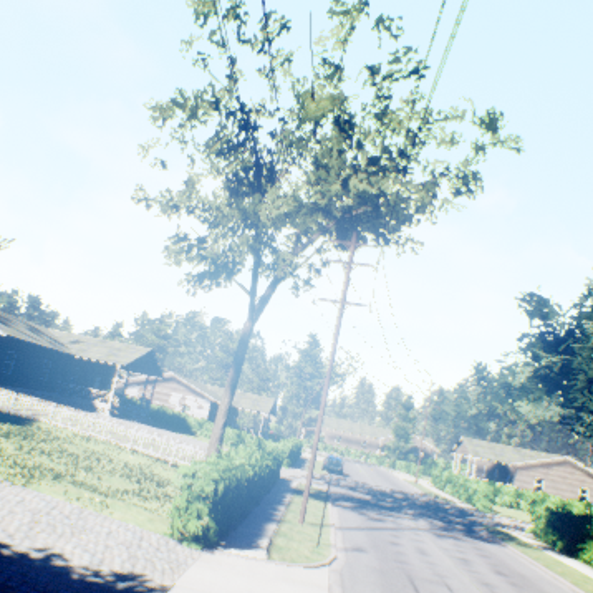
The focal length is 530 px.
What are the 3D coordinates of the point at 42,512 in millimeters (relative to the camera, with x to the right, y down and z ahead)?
(-6350, 5411, 12454)

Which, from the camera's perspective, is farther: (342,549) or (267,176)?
(267,176)

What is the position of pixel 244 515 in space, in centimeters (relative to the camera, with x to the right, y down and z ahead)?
(-192, 798, 1852)

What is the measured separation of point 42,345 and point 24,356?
173cm

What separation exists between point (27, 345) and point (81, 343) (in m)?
8.67

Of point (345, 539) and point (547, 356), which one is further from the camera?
point (547, 356)

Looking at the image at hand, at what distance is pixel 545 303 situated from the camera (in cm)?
2659

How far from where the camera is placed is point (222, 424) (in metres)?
25.8

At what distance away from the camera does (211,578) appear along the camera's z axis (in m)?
11.3

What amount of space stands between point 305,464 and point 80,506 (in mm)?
40490

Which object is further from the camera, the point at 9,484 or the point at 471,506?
the point at 471,506

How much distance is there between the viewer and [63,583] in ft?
29.2

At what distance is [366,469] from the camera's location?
68.5m

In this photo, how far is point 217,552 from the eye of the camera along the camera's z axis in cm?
1350

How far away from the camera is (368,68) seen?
20693 mm

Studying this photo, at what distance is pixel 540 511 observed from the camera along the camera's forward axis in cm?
3204

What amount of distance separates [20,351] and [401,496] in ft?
102

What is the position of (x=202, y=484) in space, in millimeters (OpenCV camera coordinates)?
(-2514, 5034, 13613)

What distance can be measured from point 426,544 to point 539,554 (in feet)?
24.3

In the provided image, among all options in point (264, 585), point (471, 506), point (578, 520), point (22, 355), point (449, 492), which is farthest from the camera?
point (449, 492)

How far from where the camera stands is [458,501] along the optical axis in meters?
47.6

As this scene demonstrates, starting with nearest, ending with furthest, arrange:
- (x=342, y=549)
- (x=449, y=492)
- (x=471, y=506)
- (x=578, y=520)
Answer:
1. (x=342, y=549)
2. (x=578, y=520)
3. (x=471, y=506)
4. (x=449, y=492)

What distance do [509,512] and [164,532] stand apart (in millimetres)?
43272
